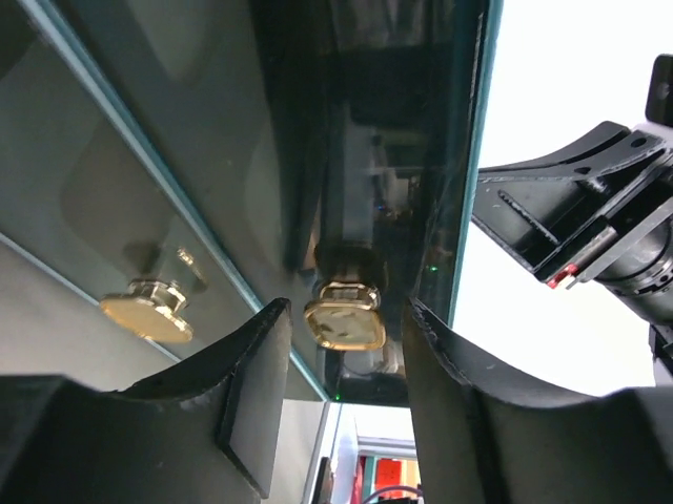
Prompt: Report the depth value at the surface at x=553, y=322. (in millimeters)
Response: about 700 mm

Prompt: What depth does the camera see the surface at x=88, y=309 at? (in millimeters)
Response: about 183 mm

Prompt: Need to know the nearer one: the surface at x=279, y=366 or the surface at x=596, y=428.
Response: the surface at x=596, y=428

Prompt: What distance is the surface at x=19, y=218 from the camera at? (in millimeters)
Response: about 132 mm

Prompt: The surface at x=467, y=358 — depth? (in millimeters)
Response: about 87 mm

Prompt: Find the depth of the surface at x=346, y=280. (in millimeters)
Response: about 142 mm

